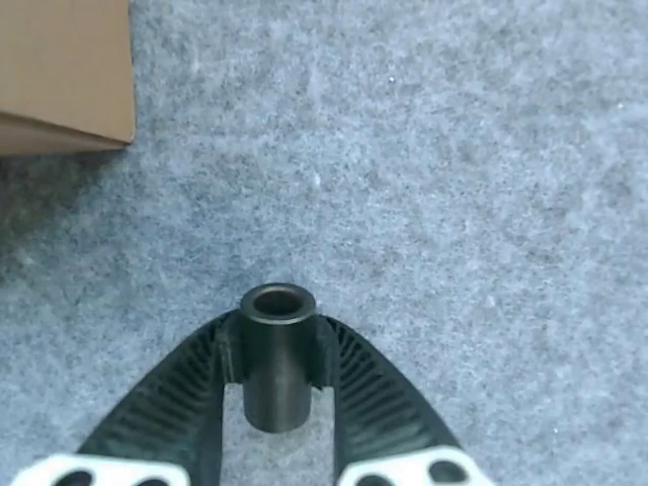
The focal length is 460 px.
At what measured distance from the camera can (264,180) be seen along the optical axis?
13.2cm

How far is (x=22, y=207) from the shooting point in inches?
5.36

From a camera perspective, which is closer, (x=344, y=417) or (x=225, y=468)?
(x=344, y=417)

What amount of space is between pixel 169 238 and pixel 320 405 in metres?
0.067

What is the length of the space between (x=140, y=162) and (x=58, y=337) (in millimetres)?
59

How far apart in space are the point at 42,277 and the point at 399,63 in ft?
0.398

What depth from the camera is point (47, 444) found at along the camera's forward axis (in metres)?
0.143

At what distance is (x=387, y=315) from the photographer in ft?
0.440

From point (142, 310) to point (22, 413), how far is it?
51 mm

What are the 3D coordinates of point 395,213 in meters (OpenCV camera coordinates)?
(0.023, -0.007, 0.131)

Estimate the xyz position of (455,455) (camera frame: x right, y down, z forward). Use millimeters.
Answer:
(23, 37, 77)

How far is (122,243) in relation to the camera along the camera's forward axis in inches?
5.32

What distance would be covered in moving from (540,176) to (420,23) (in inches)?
2.11

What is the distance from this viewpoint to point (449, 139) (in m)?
0.129

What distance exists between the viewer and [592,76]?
126 millimetres

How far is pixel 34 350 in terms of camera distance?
0.140 metres

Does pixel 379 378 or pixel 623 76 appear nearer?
pixel 379 378

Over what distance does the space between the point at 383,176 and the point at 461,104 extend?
0.095ft

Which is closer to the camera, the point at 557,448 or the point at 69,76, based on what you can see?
the point at 69,76

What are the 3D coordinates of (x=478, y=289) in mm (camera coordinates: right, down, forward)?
(47, 15, 132)

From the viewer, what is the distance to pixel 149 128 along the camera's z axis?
0.133 m
